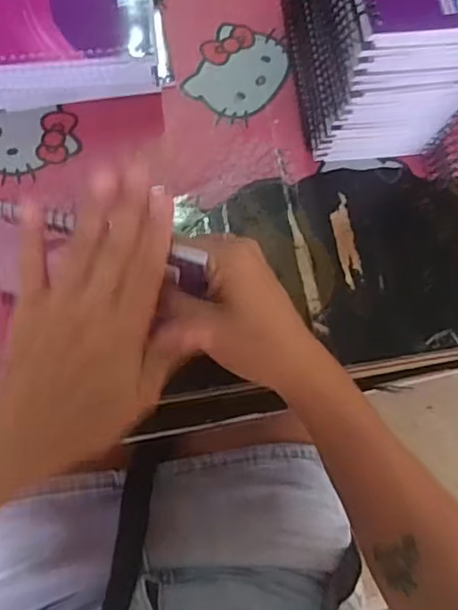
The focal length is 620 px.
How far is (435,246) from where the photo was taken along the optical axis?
455 millimetres

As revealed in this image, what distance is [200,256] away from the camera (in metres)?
0.356

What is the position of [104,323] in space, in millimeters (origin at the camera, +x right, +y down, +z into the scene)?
(-68, 9, 341)

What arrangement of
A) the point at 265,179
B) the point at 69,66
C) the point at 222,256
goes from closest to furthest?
the point at 222,256 < the point at 69,66 < the point at 265,179

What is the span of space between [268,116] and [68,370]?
0.249 m

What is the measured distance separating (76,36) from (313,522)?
17.39 inches

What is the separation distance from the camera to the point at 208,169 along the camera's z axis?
0.451 meters

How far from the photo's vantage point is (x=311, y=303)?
0.441 metres

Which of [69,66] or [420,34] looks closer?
[420,34]

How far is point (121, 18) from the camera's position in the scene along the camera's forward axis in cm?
40.8

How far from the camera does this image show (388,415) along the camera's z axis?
4.291ft

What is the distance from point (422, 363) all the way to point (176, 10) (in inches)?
13.15

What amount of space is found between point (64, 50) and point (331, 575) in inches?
18.38

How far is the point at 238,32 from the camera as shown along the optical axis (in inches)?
18.98

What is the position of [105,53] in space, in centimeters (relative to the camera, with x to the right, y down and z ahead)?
(-8.4, -17.1, 40.4)

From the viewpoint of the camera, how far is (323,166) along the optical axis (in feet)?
1.523

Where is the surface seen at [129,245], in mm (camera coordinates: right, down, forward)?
(-54, -34, 338)

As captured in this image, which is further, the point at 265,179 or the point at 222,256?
the point at 265,179

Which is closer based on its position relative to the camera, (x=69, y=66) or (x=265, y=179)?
(x=69, y=66)

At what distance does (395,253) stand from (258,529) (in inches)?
10.18

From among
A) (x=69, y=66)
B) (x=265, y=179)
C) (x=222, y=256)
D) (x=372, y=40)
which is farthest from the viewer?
(x=265, y=179)

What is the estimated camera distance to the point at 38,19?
404 mm

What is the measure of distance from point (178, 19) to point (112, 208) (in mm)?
233
